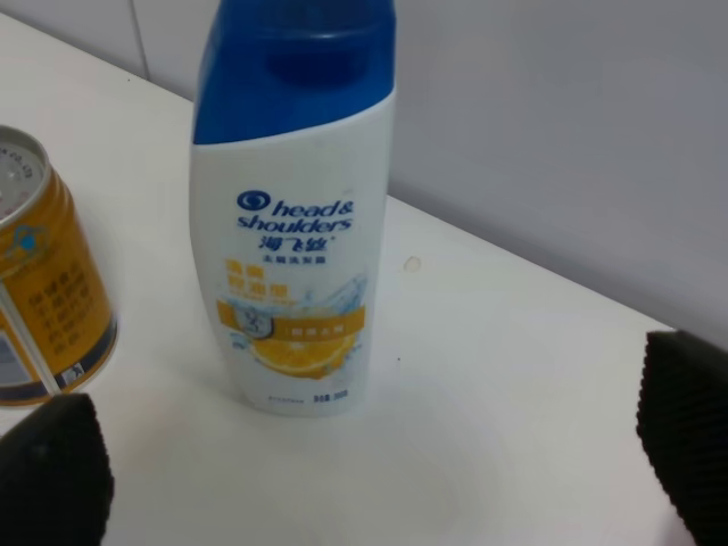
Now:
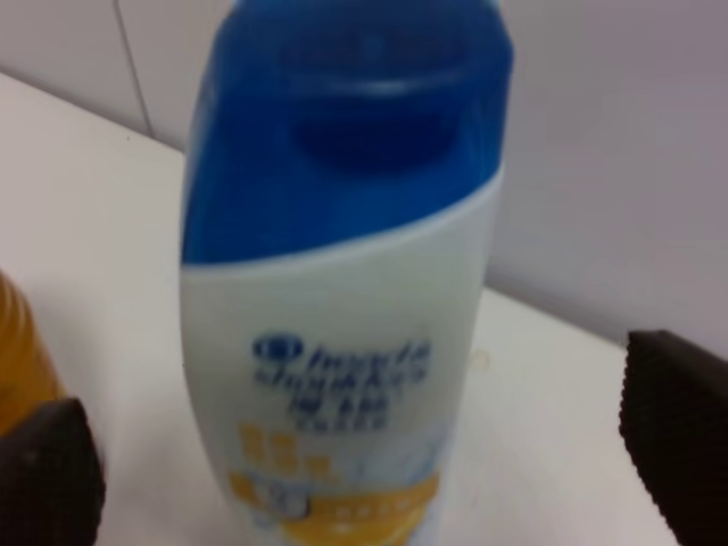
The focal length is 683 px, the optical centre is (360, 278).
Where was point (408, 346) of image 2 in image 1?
[338, 203]
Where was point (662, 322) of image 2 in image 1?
[557, 238]
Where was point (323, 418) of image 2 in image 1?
[282, 253]
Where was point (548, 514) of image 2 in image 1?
[455, 371]
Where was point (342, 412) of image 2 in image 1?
[295, 250]
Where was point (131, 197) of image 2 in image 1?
[131, 128]
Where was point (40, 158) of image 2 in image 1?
[51, 93]
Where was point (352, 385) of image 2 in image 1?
[301, 229]
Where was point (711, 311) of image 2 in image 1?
[592, 228]
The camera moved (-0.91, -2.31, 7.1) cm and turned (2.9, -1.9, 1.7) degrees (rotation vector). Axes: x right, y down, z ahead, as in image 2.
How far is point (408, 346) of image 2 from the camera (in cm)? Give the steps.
In image 1: (338, 203)
Lens distortion: small
Corrected for the turn = (338, 203) rotated by (-2.9, 1.9, -1.7) degrees = (359, 238)
Disparity in y = 238 − 346 = -108 px
Pixels from centre = 238 − 278 = -40 px
Depth = (focal length × move down − pixels from centre × move ahead) ÷ disparity = (683 × (-2.31) − (-40) × 7.1) ÷ (-108) = (-1577.73 − (-284)) ÷ (-108) = -1293.73 ÷ (-108) = 12.0 cm
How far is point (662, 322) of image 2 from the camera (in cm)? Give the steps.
In image 1: (557, 238)
Lens distortion: small
Corrected for the turn = (557, 238) rotated by (-2.9, 1.9, -1.7) degrees = (581, 266)
Disparity in x = 581 − 662 = -81 px
Pixels from centre = 581 − 360 = 221 px
Depth = (focal length × move right − pixels from centre × move ahead) ÷ disparity = (683 × (-0.91) − 221 × 7.1) ÷ (-81) = (-621.53 − 1569.1) ÷ (-81) = -2190.63 ÷ (-81) = 27.0 cm
